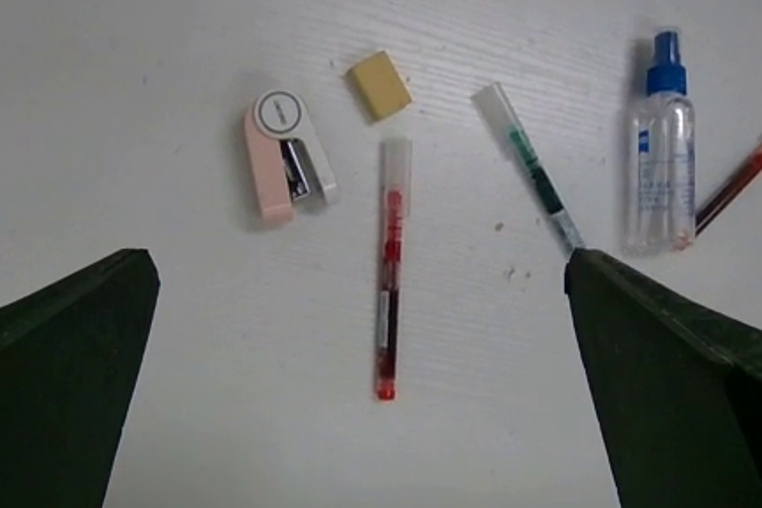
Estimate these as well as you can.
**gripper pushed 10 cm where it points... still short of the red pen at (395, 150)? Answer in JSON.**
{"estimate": true}

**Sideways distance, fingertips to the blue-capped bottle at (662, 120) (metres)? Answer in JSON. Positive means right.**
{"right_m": 0.17}

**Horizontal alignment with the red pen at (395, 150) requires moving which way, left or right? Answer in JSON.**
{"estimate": "right"}

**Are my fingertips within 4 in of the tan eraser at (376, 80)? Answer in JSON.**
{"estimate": false}

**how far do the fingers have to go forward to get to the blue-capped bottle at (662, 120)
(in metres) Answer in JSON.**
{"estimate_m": 0.20}

